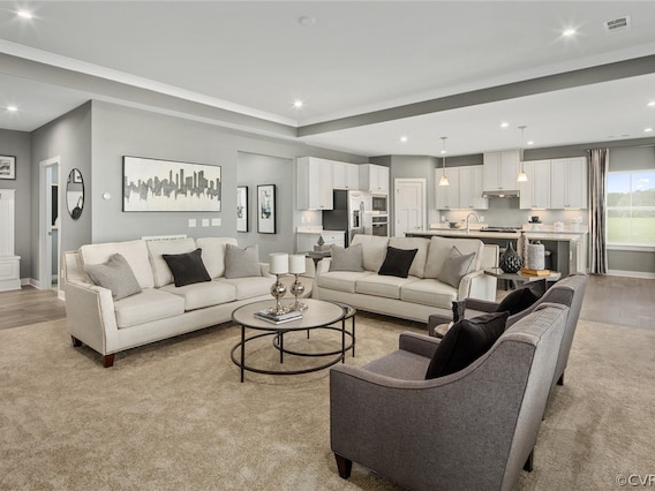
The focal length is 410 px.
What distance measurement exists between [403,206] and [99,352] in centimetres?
746

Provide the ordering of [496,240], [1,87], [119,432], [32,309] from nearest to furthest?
[119,432]
[1,87]
[32,309]
[496,240]

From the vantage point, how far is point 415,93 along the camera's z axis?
537cm

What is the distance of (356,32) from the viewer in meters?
3.53

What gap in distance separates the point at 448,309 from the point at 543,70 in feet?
9.29

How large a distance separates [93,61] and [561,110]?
5.62m

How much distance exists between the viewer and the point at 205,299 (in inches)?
159

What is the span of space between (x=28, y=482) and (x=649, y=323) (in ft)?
18.6

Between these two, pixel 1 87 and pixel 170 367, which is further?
pixel 1 87

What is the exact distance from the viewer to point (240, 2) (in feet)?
9.94

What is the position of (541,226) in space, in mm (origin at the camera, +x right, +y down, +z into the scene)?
(4527, -404, 8676)

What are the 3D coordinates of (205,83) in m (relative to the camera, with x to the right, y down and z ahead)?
(-1.46, -1.95, 4.86)

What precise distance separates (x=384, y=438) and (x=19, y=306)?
223 inches

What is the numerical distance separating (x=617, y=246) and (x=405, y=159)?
4605mm

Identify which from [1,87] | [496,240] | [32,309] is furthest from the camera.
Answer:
[496,240]

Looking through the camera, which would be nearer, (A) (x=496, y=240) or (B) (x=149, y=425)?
(B) (x=149, y=425)

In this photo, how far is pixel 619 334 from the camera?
415cm

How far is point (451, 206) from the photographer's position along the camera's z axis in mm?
9896

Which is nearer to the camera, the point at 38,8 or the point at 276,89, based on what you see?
the point at 38,8

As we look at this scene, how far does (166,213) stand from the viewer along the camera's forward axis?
5.56m

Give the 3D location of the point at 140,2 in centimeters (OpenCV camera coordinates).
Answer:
(-140, -181, 301)

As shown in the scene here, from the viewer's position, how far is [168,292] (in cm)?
400

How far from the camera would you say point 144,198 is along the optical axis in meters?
5.27
